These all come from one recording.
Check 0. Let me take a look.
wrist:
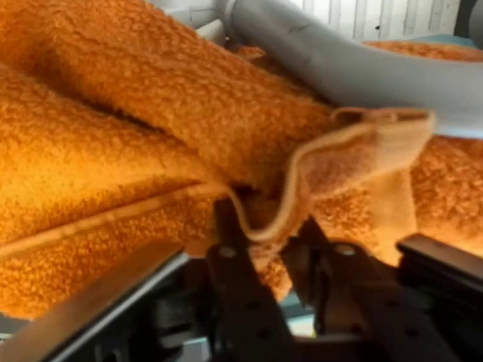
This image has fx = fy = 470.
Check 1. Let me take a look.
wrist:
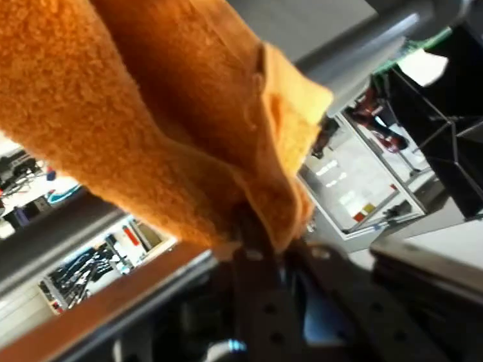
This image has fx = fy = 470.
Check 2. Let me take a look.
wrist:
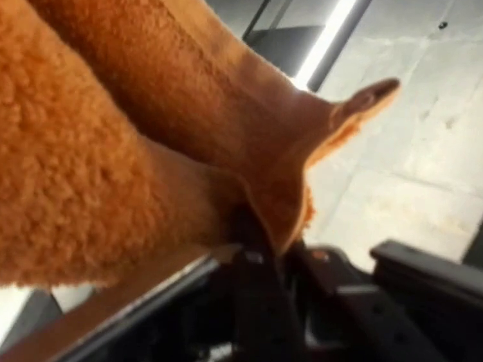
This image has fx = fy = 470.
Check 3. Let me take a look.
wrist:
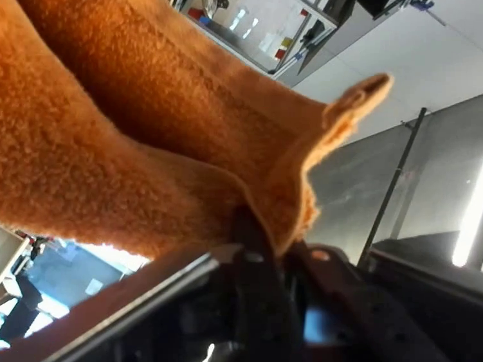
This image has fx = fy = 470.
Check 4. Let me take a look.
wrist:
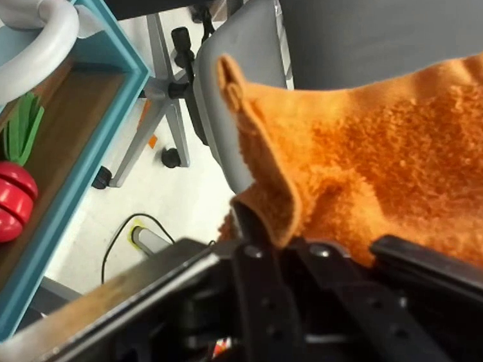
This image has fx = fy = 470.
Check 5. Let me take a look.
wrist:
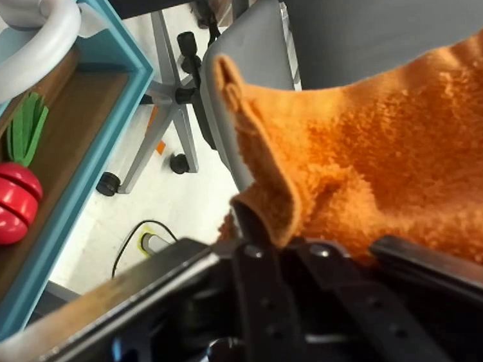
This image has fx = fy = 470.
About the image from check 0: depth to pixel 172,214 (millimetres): 142
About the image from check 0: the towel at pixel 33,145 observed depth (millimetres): 135
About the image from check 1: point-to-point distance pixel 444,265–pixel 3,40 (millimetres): 139
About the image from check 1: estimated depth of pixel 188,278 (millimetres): 111
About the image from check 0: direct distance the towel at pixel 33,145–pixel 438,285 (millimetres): 115
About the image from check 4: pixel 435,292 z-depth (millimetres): 114
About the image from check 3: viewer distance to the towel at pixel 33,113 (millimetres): 139
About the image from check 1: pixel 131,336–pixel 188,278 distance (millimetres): 21
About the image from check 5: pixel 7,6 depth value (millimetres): 319
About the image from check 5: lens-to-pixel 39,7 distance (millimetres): 299
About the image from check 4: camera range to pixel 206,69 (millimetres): 1041
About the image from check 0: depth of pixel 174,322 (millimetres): 110
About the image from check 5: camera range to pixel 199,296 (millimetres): 114
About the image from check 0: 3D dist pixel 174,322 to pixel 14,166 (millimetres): 70
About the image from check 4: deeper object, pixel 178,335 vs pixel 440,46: pixel 440,46
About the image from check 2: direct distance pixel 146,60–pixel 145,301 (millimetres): 86
